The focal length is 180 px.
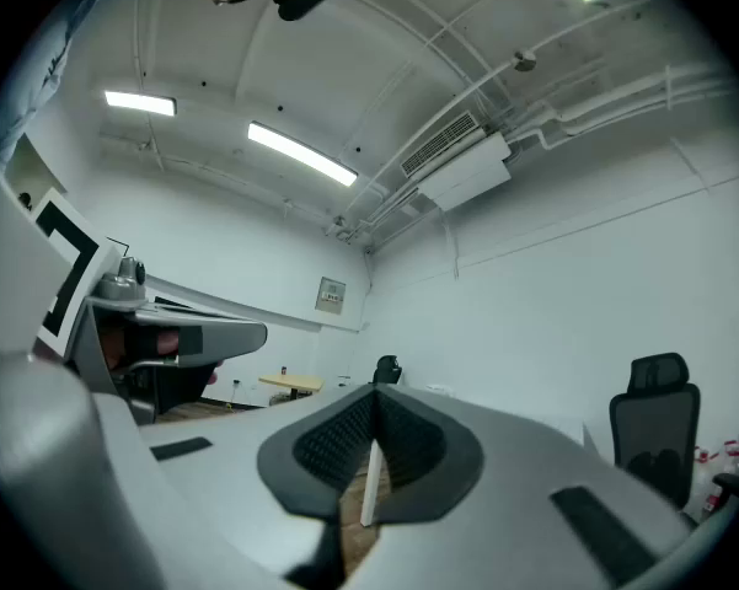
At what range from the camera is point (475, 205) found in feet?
6.014

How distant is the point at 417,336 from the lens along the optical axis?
2082mm

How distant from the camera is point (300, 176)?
217.7 cm

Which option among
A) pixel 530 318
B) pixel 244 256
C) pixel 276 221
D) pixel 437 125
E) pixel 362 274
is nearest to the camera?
pixel 530 318

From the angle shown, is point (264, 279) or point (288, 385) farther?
point (264, 279)

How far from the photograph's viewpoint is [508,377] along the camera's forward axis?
1.163m

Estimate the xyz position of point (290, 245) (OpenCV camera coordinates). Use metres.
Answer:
(-1.181, -0.744, 2.618)

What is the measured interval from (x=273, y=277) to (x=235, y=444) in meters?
2.729

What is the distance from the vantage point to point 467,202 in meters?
1.937

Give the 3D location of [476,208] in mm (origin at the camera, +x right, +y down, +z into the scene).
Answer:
(1216, -992, 1817)

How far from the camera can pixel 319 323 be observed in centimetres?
271.0

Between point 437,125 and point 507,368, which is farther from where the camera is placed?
point 437,125

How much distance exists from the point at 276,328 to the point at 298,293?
1.937 ft

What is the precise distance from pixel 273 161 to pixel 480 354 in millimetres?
3189

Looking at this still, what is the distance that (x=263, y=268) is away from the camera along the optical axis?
2.371 metres

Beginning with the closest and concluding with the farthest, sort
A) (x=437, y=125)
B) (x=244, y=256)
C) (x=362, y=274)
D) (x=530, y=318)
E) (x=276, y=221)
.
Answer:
(x=530, y=318)
(x=437, y=125)
(x=244, y=256)
(x=276, y=221)
(x=362, y=274)

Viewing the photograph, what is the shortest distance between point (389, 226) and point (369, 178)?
910 mm

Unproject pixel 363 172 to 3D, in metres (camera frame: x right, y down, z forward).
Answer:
(-0.087, -1.571, 2.125)

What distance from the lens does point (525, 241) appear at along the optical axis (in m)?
1.284

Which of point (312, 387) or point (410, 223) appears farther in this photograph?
point (410, 223)

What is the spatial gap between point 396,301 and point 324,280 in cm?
116.5

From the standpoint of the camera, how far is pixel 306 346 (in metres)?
2.586

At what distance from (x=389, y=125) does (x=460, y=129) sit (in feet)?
2.662
